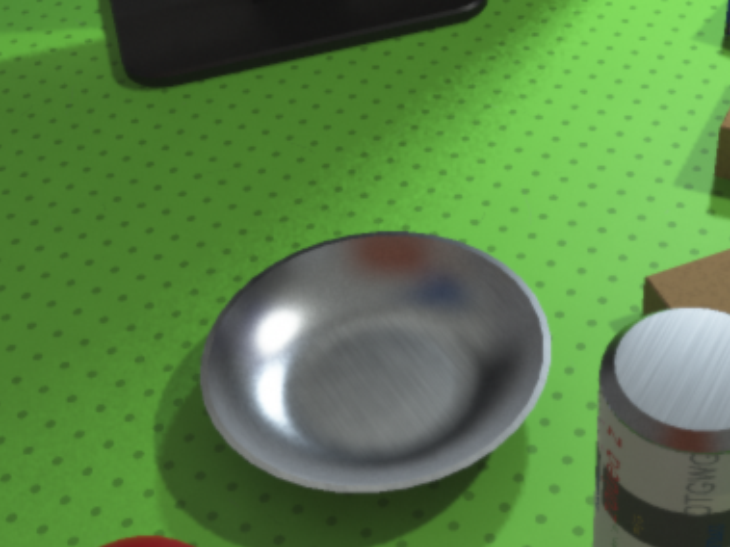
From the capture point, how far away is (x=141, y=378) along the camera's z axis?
530 millimetres

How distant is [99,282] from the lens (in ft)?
1.897

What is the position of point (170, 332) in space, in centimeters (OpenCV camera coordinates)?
(-8.7, 2.6, 54.9)

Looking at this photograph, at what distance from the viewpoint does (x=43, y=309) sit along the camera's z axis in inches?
22.39

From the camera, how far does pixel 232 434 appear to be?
46.8 centimetres

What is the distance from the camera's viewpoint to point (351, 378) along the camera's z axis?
0.511m

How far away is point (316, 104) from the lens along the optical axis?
0.664 m

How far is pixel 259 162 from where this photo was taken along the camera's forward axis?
2.074ft

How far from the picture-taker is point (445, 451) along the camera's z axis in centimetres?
47.3

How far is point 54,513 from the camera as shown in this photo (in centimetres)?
48.3

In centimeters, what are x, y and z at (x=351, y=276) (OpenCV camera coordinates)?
(-0.6, 0.1, 54.2)
